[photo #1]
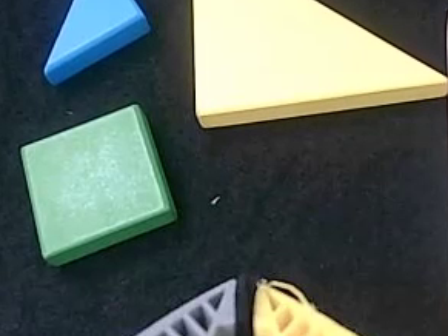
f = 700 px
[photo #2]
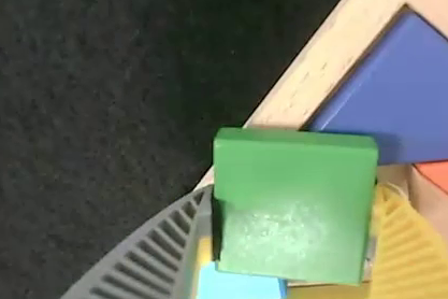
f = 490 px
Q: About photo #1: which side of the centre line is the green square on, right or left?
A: left
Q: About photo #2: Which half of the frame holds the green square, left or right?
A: right
